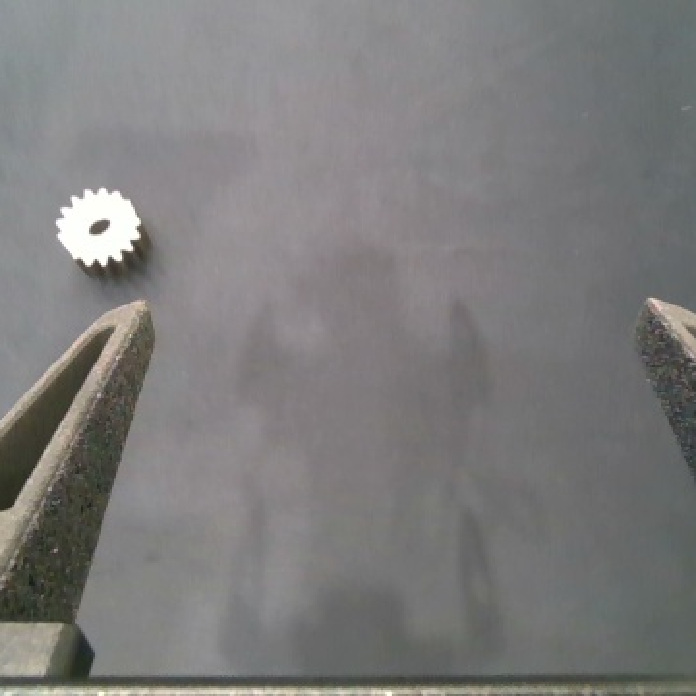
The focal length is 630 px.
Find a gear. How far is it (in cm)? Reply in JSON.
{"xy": [99, 223], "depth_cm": 34.7}
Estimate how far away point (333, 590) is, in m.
0.31
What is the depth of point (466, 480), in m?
0.33
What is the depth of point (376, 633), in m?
0.31
